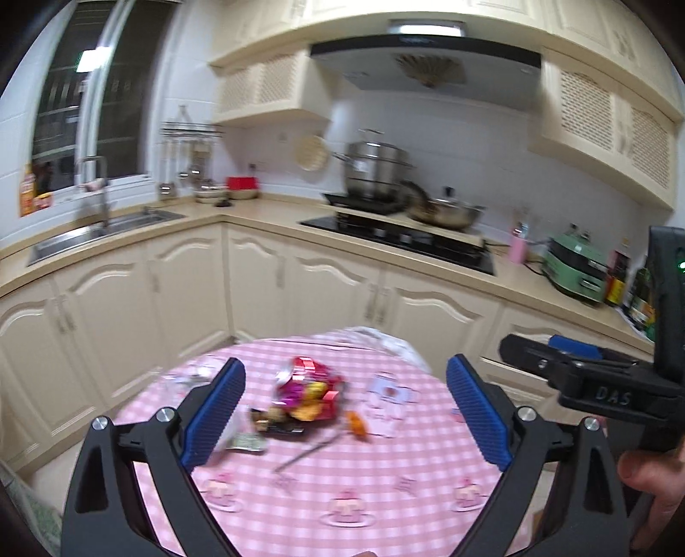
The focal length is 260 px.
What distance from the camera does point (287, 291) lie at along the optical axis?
109.4 centimetres

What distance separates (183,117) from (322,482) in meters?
1.861

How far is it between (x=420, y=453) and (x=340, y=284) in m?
0.711

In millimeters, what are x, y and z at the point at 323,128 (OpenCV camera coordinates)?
(-125, -936, 1359)

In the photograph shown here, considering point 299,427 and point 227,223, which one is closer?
point 299,427

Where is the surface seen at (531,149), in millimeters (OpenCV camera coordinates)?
(869, -637, 875)

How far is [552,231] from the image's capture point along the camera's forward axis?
37.72 inches

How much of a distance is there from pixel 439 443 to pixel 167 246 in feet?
3.721

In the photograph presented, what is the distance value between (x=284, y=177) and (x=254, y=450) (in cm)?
164.2

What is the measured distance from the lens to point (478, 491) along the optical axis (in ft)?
0.745

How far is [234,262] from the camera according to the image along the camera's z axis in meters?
1.204

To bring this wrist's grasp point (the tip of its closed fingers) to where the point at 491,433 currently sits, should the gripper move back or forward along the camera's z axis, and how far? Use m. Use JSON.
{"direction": "back", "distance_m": 0.064}

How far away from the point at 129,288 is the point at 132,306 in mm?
78

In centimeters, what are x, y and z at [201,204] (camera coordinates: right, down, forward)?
(-85.6, -48.9, 135.4)

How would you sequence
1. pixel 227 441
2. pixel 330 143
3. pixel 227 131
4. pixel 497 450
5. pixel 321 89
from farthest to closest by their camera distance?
1. pixel 227 131
2. pixel 330 143
3. pixel 321 89
4. pixel 227 441
5. pixel 497 450

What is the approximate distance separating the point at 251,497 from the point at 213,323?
4.016 feet

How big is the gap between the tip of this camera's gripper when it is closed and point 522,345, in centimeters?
10.6

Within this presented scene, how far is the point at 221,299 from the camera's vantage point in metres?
1.290

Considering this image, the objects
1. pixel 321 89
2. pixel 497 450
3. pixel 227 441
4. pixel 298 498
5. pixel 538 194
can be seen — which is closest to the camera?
pixel 497 450

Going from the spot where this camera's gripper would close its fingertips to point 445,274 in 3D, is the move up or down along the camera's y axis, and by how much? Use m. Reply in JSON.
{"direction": "up", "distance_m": 0.071}

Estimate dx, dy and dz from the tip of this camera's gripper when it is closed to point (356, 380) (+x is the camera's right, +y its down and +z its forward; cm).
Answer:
(2.0, 12.0, 28.5)

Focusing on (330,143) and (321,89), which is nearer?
(321,89)

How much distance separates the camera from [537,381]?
0.696 m

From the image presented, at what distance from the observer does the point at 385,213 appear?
3.195ft

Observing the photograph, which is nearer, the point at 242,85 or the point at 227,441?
the point at 227,441

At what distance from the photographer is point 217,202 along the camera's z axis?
1.371 m

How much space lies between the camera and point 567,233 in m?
0.909
